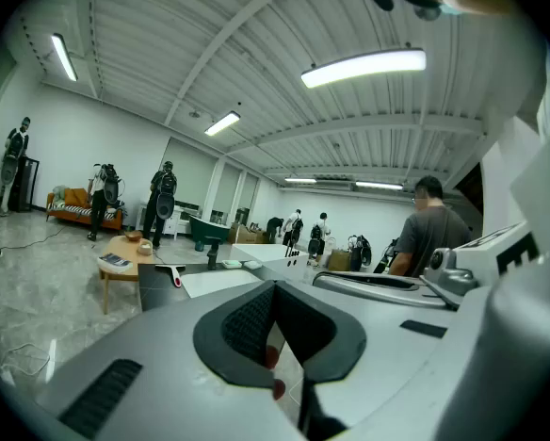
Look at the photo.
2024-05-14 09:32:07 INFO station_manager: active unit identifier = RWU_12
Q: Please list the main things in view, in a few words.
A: People, ceiling lights, orange sofa, wooden table, grey equipment
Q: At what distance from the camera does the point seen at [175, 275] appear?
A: roughly 1.7 ft
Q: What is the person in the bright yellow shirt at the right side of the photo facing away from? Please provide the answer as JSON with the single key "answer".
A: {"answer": "The person at the right is wearing a dark grey shirt, not a bright yellow one, and appears to be facing away from the camera."}
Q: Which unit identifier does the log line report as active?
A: The log line reports the active unit identifier as RWU_12.
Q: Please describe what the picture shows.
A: The picture shows a wide-angle view of a large white room with long ceiling lights, where several people, many wearing bulky dark packs on their backs, stand among furniture, with grey equipment in the foreground.
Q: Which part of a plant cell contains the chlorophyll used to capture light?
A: Chlorophyll is contained in the chloroplasts.
